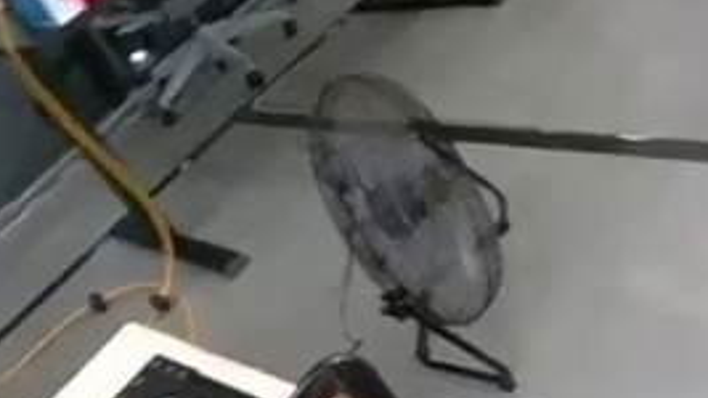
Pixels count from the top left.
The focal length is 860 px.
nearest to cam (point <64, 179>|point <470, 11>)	point <470, 11>
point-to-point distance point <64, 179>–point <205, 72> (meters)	0.7
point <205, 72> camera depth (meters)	3.8
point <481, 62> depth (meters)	2.8
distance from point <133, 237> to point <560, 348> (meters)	1.7
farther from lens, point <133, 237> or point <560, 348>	point <133, 237>
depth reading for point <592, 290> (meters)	1.8
